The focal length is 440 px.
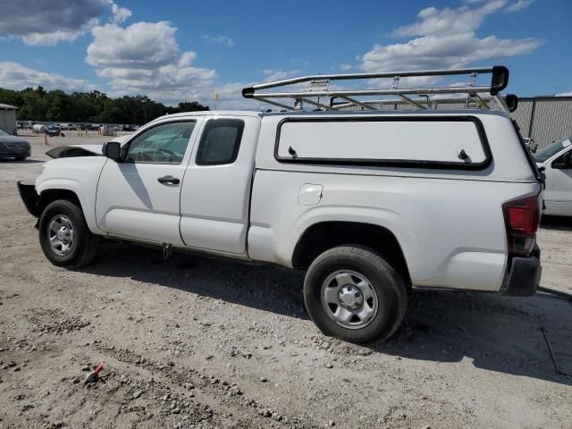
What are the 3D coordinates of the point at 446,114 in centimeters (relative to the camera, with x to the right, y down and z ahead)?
(123, -76, 338)

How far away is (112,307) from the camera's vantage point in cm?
435

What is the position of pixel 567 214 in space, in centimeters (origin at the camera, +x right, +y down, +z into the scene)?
(540, -1, 846)

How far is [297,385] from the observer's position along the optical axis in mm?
3164

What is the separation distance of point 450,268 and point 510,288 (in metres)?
0.44

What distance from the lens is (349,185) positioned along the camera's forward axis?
3611 mm

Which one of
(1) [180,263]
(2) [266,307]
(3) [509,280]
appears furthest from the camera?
(1) [180,263]

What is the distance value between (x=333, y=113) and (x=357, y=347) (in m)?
1.99

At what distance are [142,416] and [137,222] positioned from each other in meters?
2.42

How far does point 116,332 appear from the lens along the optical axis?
3.84 metres

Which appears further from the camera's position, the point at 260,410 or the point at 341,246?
the point at 341,246

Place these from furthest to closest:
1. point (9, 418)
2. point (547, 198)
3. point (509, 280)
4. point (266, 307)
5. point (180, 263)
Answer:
point (547, 198), point (180, 263), point (266, 307), point (509, 280), point (9, 418)

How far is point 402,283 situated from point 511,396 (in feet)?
3.47

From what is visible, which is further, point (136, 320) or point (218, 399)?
point (136, 320)

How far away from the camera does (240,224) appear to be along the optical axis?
13.6 ft

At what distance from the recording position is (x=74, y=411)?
109 inches

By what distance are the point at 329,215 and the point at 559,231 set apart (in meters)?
6.76

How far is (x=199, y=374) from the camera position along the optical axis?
10.6 ft

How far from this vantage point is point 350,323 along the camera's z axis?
3691 millimetres

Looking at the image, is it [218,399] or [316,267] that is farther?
[316,267]

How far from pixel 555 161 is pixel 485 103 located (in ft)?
16.5

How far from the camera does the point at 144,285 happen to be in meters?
4.96

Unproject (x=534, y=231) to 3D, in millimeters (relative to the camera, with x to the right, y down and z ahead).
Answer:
(1788, 119, 3164)
